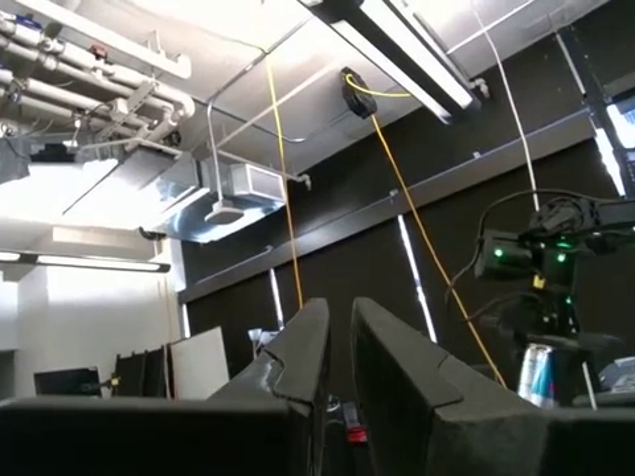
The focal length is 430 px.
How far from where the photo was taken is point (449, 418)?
0.054m

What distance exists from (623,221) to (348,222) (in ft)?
9.957

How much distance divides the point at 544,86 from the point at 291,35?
175.6cm

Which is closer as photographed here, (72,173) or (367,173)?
(72,173)

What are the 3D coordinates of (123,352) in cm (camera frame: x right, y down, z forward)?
(-210.0, 123.8, 447.6)

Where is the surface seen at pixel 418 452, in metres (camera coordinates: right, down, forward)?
(0.014, 0.031, 0.062)

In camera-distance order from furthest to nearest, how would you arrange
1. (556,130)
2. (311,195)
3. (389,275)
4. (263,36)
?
(311,195) → (389,275) → (556,130) → (263,36)

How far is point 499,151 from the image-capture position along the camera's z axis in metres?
3.088

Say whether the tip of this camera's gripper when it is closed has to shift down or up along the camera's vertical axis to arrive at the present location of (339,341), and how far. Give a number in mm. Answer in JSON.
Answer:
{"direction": "down", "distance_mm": 861}

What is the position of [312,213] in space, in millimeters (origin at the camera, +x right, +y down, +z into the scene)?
(-50, -223, 3930)

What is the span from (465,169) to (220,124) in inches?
72.52

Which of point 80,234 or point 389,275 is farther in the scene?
point 80,234

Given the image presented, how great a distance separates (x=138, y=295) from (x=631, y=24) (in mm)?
4844

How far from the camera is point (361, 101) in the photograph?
3129 mm

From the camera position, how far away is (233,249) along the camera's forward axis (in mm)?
4426

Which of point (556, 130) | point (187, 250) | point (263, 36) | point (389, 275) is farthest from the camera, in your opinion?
point (187, 250)

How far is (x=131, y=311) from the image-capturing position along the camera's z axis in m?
4.625

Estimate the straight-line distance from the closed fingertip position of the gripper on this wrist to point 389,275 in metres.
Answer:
3.408

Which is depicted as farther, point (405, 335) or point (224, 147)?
point (224, 147)

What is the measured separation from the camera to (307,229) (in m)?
3.950

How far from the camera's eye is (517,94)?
10.081ft

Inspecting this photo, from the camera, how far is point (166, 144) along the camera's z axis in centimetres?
305.3

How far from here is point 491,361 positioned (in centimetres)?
296.6

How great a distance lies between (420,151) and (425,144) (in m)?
0.063

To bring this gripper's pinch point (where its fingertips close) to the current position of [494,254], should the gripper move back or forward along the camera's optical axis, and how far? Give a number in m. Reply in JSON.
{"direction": "forward", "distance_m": 0.547}

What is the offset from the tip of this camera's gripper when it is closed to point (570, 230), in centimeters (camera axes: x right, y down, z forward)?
(36.2, -3.1, 53.0)

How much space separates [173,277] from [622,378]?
14.280 feet
